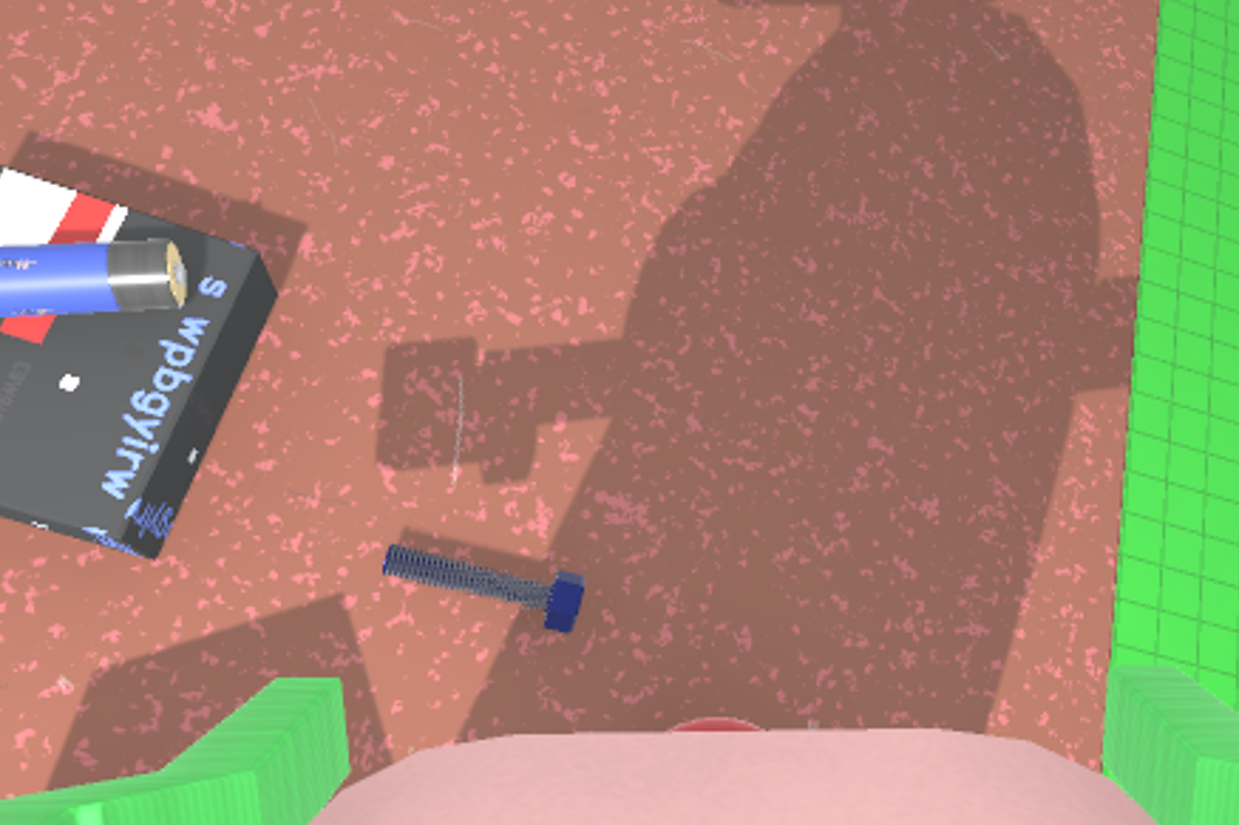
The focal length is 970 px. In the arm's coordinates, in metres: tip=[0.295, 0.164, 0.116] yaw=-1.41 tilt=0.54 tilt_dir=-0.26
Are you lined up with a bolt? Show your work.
Bolt: pixel (491, 585)
Going straight down, the gripper lands at: (623, 735)
Offset right in the image: about -0.033 m
Offset up in the image: about 0.035 m
Image right, in the arm's axes = (cos(yaw), sin(yaw)) = (cos(-1.41), sin(-1.41)) = (0.160, -0.987)
Image up, in the arm's axes = (-sin(yaw), cos(yaw)) = (0.987, 0.160)
Move = offset right * image right + offset up * image up = -0.033 * (0.160, -0.987) + 0.035 * (0.987, 0.160) = (0.029, 0.038) m
Goal = tip + move = (0.295, 0.164) + (0.029, 0.038) = (0.324, 0.202) m
Distance to move = sqrt(0.029^2 + 0.038^2) = 0.048 m
Lined up (within 0.02 m)? 0.048 >= 0.02, so no
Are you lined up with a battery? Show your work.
Battery: pixel (32, 279)
Going straight down, the gripper lands at: (623, 735)
Offset right in the image: about -0.125 m
Offset up in the image: about 0.088 m
Image right, in the arm's axes = (cos(yaw), sin(yaw)) = (cos(-1.41), sin(-1.41)) = (0.160, -0.987)
Image up, in the arm's axes = (-sin(yaw), cos(yaw)) = (0.987, 0.160)
Move = offset right * image right + offset up * image up = -0.125 * (0.160, -0.987) + 0.088 * (0.987, 0.160) = (0.067, 0.137) m
Goal = tip + move = (0.295, 0.164) + (0.067, 0.137) = (0.362, 0.301) m
Distance to move = sqrt(0.067^2 + 0.137^2) = 0.153 m
Lined up (within 0.02 m)? 0.153 >= 0.02, so no
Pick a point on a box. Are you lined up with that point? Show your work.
Box: pixel (41, 384)
Going straight down, the gripper lands at: (623, 735)
Offset right in the image: about -0.126 m
Offset up in the image: about 0.071 m
Image right, in the arm's axes = (cos(yaw), sin(yaw)) = (cos(-1.41), sin(-1.41)) = (0.160, -0.987)
Image up, in the arm's axes = (-sin(yaw), cos(yaw)) = (0.987, 0.160)
Move = offset right * image right + offset up * image up = -0.126 * (0.160, -0.987) + 0.071 * (0.987, 0.160) = (0.050, 0.136) m
Goal = tip + move = (0.295, 0.164) + (0.050, 0.136) = (0.345, 0.300) m
Distance to move = sqrt(0.050^2 + 0.136^2) = 0.145 m
Lined up (within 0.02 m)? 0.145 >= 0.02, so no
